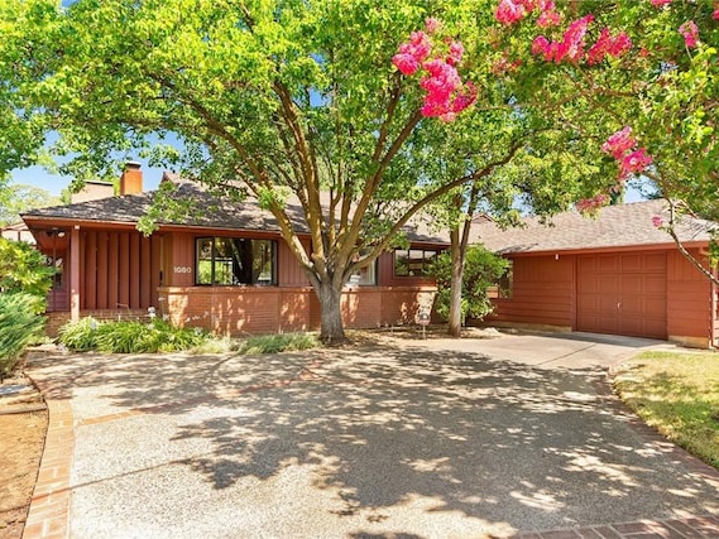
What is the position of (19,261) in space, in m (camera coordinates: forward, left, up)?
(9.76, 7.08, 0.16)

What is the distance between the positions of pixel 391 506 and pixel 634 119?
4.42 metres

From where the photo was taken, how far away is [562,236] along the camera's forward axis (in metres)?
15.6

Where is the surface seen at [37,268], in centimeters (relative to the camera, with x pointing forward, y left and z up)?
(1003, 691, 3)

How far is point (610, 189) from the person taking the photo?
7525 millimetres

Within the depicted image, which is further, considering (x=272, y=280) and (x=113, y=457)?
(x=272, y=280)

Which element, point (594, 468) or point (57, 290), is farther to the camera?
point (57, 290)

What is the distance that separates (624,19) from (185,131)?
8.62 metres

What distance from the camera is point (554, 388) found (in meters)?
7.15

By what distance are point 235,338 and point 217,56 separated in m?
7.39

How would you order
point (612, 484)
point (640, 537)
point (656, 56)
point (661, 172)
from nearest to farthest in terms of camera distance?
point (640, 537) < point (612, 484) < point (656, 56) < point (661, 172)

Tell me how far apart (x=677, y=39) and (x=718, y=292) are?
1001cm

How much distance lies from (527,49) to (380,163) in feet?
16.8

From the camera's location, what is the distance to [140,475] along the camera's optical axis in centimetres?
391

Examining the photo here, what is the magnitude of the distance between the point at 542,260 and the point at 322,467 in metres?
13.5

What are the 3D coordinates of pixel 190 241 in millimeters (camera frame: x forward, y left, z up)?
(12581, 4587, 753)

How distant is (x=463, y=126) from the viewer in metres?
9.30

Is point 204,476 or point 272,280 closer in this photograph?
point 204,476

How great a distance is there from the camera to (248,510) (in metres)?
3.34

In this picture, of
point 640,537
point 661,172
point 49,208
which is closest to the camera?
point 640,537

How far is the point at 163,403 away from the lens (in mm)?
6046

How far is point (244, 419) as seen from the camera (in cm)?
542

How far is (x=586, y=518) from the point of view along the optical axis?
127 inches
